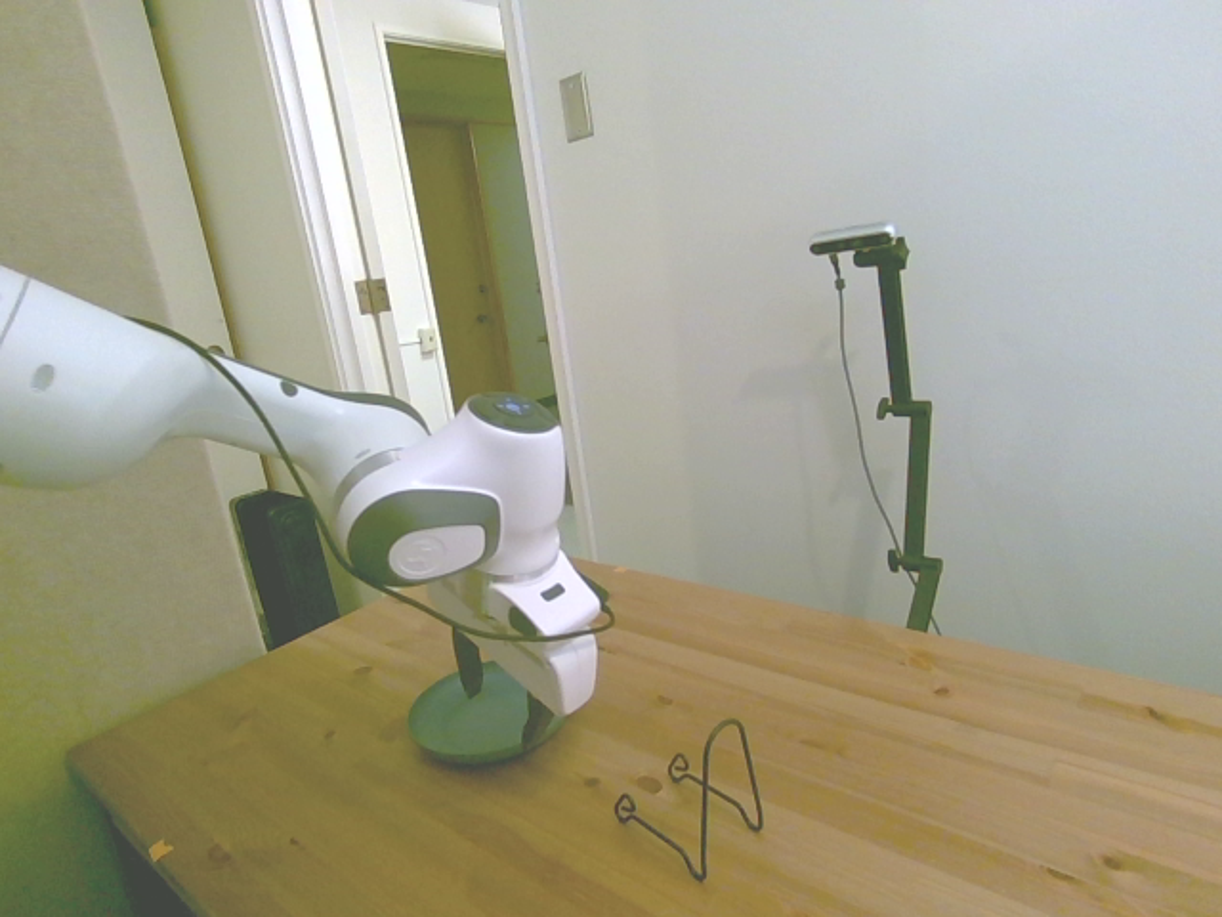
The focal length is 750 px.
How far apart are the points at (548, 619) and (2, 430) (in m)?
0.363
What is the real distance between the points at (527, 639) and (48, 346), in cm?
37.0
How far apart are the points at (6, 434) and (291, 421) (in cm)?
20.7
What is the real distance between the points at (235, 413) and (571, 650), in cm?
30.9
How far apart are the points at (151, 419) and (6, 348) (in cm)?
7.3
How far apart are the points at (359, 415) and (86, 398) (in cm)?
22.0
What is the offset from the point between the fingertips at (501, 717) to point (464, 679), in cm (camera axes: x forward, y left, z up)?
0.4, 3.7, 3.7
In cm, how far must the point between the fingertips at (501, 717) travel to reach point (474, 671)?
5.2
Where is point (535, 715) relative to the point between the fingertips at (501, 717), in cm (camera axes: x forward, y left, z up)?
-7.1, -4.1, 2.6
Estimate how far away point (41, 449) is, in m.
0.372
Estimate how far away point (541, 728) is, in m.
0.704
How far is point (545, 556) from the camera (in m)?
0.604
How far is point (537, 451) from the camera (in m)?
0.549
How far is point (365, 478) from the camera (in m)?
0.527
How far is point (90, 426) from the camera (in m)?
0.381
